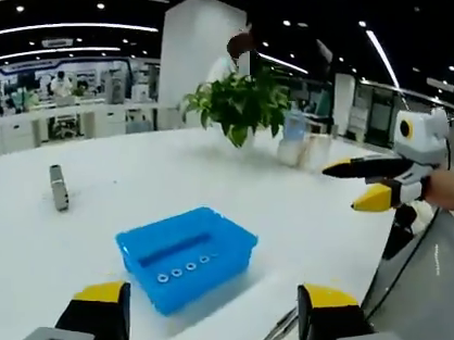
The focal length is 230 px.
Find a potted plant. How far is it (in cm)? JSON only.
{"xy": [246, 104], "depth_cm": 71.0}
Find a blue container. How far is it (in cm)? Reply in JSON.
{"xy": [180, 255], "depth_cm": 33.1}
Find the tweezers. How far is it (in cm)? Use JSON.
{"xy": [285, 326], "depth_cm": 22.2}
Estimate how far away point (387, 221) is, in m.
0.47
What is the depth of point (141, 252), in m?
0.31
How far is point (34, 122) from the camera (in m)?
1.88
